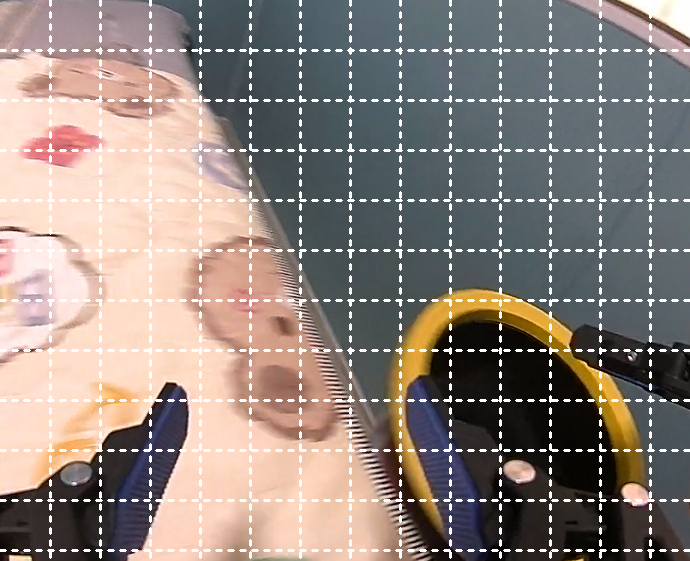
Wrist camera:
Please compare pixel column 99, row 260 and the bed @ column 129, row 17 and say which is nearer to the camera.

Pixel column 99, row 260.

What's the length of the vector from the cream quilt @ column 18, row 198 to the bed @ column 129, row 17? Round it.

100 cm.

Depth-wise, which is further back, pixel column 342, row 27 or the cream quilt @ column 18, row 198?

Pixel column 342, row 27.

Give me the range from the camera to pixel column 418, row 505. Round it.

26 cm.

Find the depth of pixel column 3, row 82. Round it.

39 cm.

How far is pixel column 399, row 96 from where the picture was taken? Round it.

77 cm.

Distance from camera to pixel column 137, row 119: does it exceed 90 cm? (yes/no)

No.

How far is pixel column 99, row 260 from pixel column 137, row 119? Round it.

24 cm.

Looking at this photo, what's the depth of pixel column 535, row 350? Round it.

41 cm.

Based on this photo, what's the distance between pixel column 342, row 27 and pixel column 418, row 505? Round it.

101 cm.

